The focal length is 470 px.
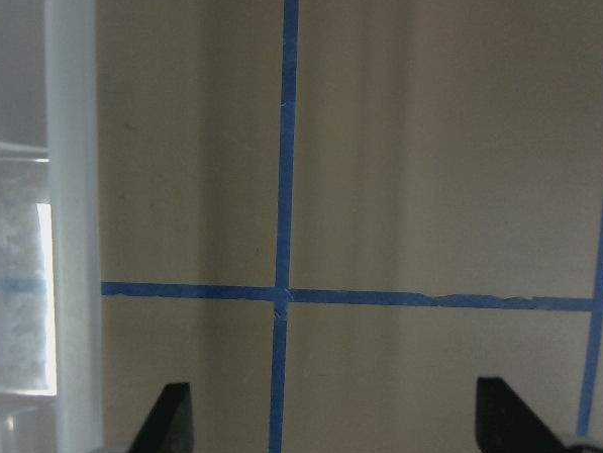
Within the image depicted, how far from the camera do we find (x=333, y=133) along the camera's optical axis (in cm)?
32.8

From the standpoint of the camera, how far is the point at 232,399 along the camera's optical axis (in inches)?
13.72

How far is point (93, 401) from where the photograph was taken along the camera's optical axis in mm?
343

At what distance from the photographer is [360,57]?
12.69 inches

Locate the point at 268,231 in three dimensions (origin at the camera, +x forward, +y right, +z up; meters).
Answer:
(0.334, -0.024, -0.003)

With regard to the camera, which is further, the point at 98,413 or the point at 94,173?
the point at 98,413

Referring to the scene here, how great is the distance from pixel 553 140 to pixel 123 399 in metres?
0.364

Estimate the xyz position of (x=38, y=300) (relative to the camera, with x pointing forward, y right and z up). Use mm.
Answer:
(332, -188, -53)

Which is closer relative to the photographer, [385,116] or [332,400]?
[385,116]

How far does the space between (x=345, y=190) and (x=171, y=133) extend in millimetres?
128

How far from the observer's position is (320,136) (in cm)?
32.8

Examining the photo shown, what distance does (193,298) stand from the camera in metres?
0.338

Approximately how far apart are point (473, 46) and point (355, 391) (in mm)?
262

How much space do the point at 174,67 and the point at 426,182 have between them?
193 mm

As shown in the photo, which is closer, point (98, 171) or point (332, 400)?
point (98, 171)

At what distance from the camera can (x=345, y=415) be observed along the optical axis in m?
0.354

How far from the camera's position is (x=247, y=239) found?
33.4 centimetres

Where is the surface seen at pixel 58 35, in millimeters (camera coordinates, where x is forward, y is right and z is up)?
(311, -164, 128)

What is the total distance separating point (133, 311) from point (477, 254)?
25.2cm

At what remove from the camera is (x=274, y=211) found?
33.3cm

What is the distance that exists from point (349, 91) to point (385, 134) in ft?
0.128
